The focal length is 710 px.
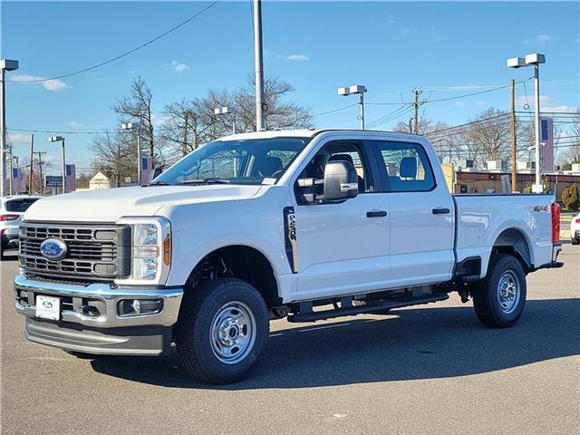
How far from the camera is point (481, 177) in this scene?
62375 millimetres

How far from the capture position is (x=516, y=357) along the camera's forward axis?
6.97 m

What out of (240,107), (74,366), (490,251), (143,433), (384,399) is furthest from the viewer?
(240,107)

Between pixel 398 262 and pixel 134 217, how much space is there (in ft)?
9.62

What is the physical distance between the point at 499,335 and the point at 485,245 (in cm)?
105

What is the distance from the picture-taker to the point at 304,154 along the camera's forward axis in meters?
6.65

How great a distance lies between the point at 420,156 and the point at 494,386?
2951 millimetres

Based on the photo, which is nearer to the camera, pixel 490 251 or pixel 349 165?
pixel 349 165

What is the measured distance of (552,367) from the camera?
21.7 feet

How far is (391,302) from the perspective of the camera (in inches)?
287

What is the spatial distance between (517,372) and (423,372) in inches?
33.1

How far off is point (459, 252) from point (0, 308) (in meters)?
6.46

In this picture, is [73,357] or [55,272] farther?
[73,357]

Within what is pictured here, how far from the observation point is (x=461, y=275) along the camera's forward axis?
8.03m

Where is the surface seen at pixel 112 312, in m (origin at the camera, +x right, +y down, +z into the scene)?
(-1.33, 0.71, 5.32)

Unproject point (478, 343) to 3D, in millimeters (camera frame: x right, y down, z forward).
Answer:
(2051, 1362, 7676)

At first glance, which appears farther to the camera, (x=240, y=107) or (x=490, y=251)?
(x=240, y=107)

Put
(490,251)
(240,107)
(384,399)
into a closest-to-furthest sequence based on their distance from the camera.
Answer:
(384,399)
(490,251)
(240,107)

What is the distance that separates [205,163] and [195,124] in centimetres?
4463

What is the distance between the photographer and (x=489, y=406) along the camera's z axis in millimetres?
5328

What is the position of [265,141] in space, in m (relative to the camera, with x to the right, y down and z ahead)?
(-0.25, -0.76, 7.12)

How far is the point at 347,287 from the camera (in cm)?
673

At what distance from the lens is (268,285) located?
6301mm
